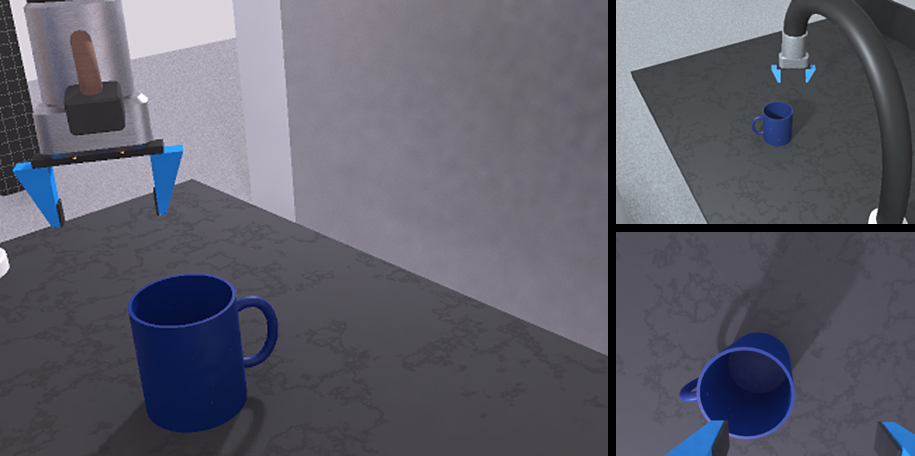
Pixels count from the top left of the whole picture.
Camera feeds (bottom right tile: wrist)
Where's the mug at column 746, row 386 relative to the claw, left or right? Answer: left
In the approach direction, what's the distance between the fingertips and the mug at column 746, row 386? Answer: 18.8 centimeters
